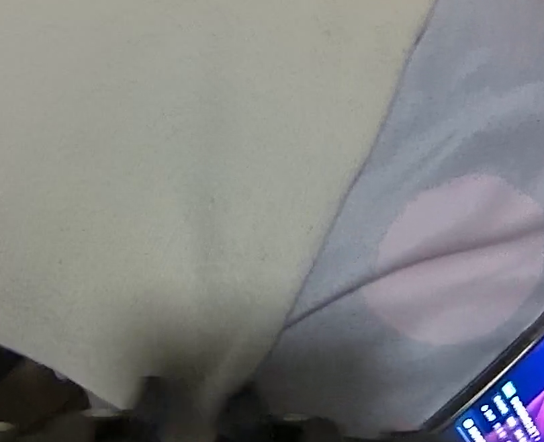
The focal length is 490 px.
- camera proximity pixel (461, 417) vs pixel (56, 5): pixel (56, 5)
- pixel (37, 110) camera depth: 13.0 cm
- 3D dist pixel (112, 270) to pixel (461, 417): 13.2 cm
